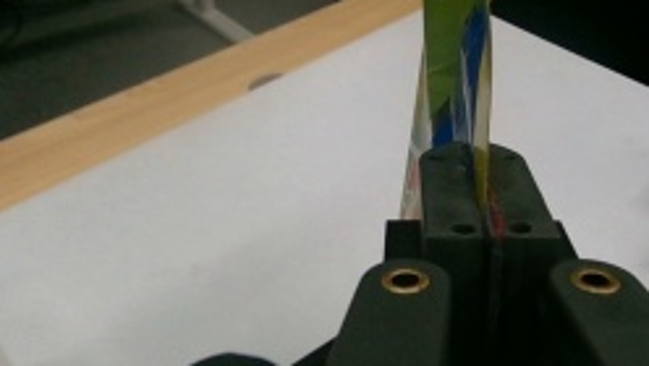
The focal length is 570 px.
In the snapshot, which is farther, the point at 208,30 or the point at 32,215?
the point at 208,30

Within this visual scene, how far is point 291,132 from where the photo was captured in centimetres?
45.3

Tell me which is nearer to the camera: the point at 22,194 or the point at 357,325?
the point at 357,325

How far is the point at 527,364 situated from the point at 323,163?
1.153 ft

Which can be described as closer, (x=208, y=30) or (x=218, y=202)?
(x=218, y=202)

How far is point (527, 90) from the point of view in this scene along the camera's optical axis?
1.625 feet

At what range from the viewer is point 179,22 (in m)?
1.81

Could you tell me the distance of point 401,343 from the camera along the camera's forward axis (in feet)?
0.20

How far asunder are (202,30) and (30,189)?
1.44 metres

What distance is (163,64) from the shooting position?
5.417 feet

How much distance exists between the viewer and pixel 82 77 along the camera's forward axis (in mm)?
1596

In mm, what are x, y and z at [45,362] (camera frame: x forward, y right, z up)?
(321, -141, -92)

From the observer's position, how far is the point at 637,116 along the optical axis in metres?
0.47

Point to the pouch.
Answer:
(459, 27)

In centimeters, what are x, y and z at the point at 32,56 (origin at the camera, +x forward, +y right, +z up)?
(166.4, -78.4, 34.9)

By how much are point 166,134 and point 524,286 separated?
0.40 meters

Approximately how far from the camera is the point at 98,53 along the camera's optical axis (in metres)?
1.68
